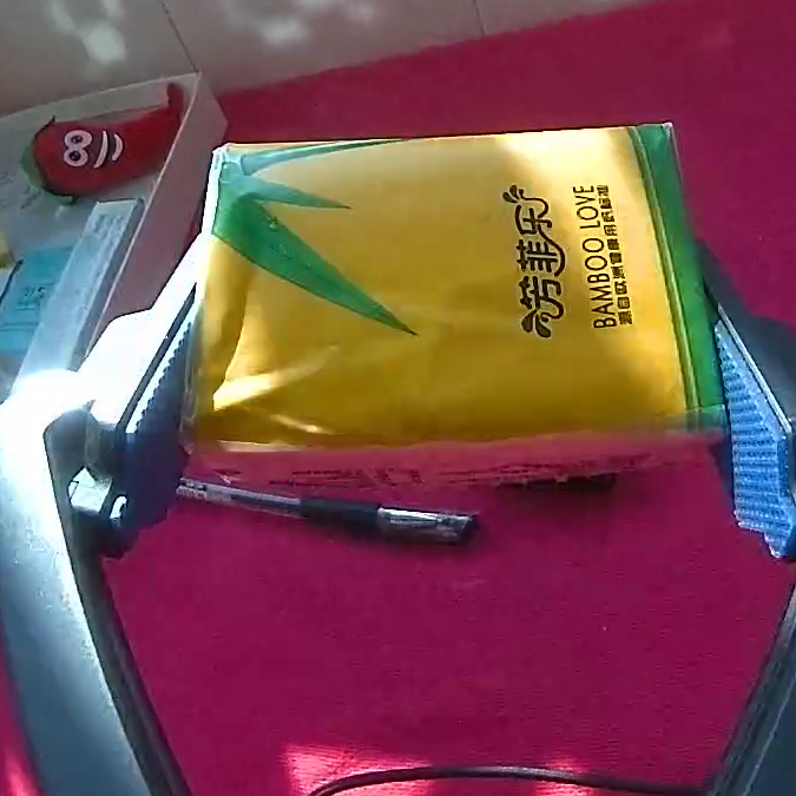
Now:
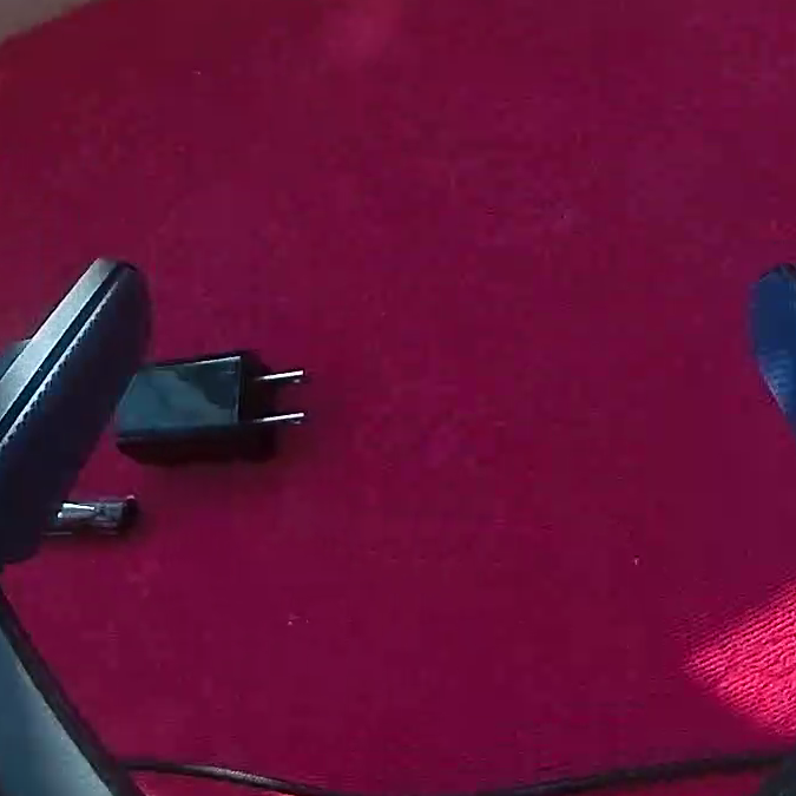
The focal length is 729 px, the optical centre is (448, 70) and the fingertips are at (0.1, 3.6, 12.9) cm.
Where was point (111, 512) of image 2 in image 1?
[456, 524]
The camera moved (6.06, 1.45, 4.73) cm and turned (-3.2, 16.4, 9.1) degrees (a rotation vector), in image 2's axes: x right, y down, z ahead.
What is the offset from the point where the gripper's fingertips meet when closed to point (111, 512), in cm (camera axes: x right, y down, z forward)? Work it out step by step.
Same point in image 1: (456, 524)
Lens distortion: too large to triangulate
Estimated depth ≈ 16.3 cm
Right of the camera ≈ -9.6 cm
Down from the camera ≈ 12.6 cm
From the fingertips = (right, down, depth) − fingertips = (-9.6, 12.6, 16.3) − (0.1, 3.6, 12.9) = (-9.7, 9.0, 3.4) cm
Between the fingers? no
